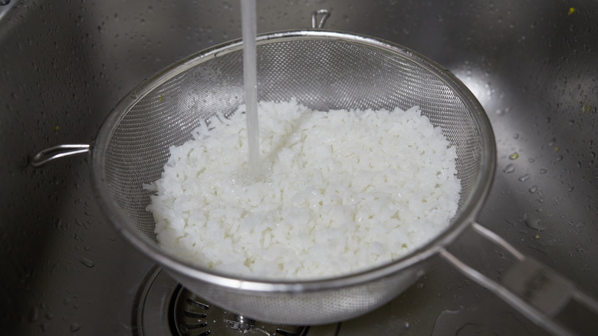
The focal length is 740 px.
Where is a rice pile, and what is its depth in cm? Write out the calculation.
Pixel: (306, 192)
Edge pixels: (149, 209), (455, 176)
Size in pixels = √((455 - 149)² + (209 - 176)²) = 308 px
Actual size ≈ 15.8 cm
Distance from the camera = focal length × actual size / size in pixels = 740 × 15.8 / 308 = 38.0 cm
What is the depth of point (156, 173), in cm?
40.8
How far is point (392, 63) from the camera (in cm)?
42.7
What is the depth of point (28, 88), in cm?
38.7
